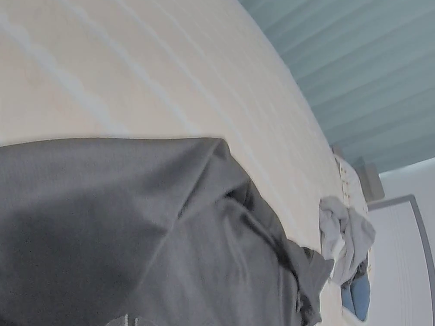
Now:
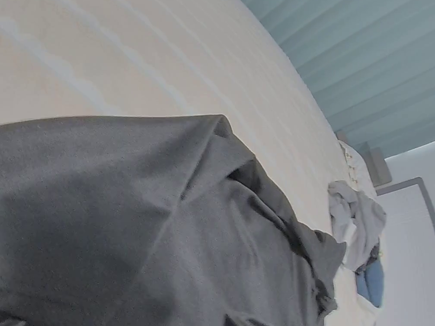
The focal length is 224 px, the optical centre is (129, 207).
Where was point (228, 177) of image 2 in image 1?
[224, 196]
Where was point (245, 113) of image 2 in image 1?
[243, 129]
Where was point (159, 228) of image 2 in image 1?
[157, 245]
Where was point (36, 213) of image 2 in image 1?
[45, 230]
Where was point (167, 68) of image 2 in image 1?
[171, 84]
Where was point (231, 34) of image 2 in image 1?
[236, 48]
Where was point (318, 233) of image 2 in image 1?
[306, 249]
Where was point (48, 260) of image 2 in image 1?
[55, 273]
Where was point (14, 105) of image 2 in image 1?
[25, 119]
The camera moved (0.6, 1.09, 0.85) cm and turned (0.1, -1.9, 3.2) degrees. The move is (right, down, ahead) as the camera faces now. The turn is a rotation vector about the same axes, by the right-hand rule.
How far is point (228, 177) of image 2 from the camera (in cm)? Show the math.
Match in image 1: (224, 196)
Lens distortion: too large to triangulate
Depth by eye ≈ 19.4 cm
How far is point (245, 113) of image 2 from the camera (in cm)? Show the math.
Match in image 1: (243, 129)
Lens distortion: too large to triangulate
Depth by eye ≈ 27.1 cm
